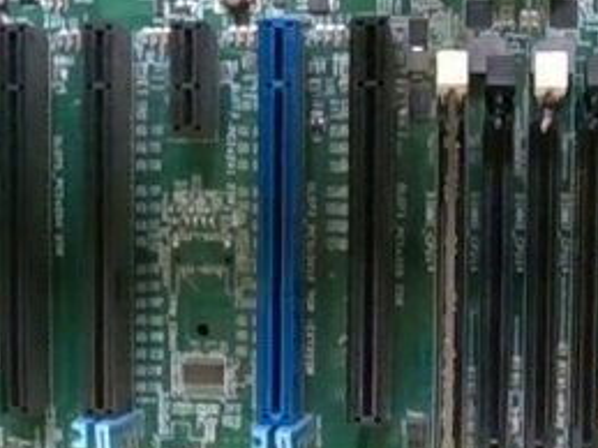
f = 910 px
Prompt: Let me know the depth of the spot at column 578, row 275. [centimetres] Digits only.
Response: 20.0

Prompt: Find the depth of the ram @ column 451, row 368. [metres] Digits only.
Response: 0.203

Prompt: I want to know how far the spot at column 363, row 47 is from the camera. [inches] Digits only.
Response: 8.0

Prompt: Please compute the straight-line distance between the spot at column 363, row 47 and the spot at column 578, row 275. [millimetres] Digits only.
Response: 70

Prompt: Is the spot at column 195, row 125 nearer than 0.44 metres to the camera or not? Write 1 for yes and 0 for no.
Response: 1

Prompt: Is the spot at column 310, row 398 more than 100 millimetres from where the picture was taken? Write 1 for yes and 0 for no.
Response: 1

